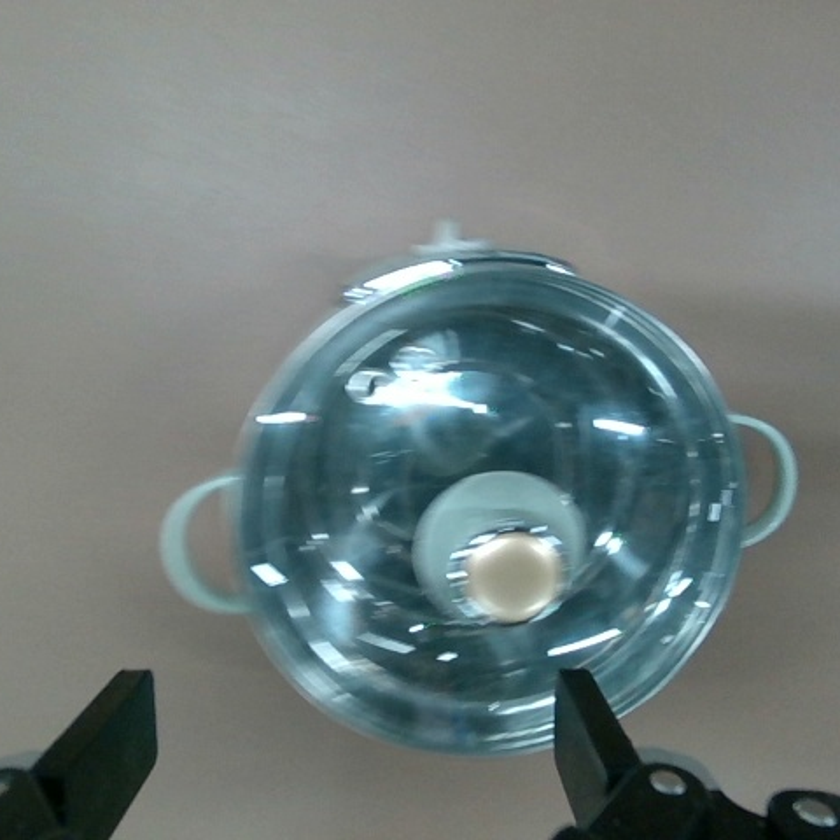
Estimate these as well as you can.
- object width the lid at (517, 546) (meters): 0.24
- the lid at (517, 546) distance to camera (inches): 10
